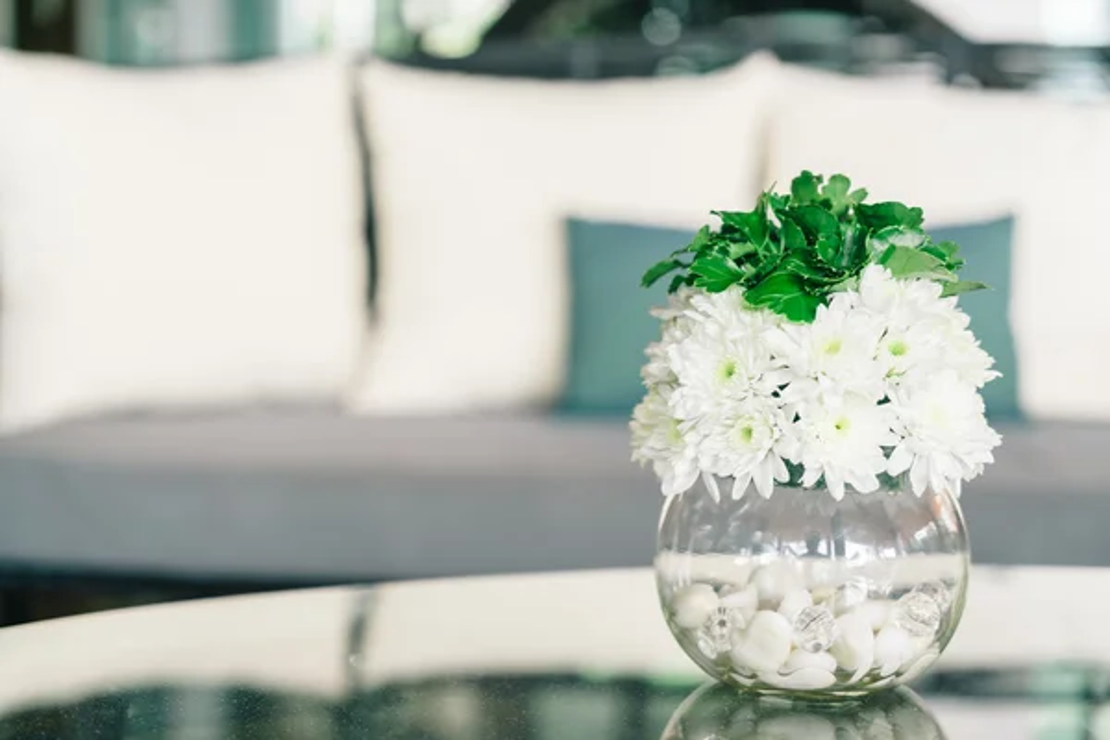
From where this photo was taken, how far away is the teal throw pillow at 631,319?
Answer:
The teal throw pillow at 631,319 lies at roughly 2.38 m from the camera.
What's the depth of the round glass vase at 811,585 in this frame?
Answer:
Measured from the camera, the round glass vase at 811,585 is 1.22 m away.
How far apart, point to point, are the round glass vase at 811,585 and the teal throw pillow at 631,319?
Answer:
The distance separating the round glass vase at 811,585 and the teal throw pillow at 631,319 is roughly 1.17 m.
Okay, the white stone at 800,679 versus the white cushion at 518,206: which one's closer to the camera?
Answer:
The nearer to the camera, of the white stone at 800,679 and the white cushion at 518,206, is the white stone.
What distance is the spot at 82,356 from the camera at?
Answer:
In camera coordinates, the spot at 82,356 has a depth of 2.40 m.
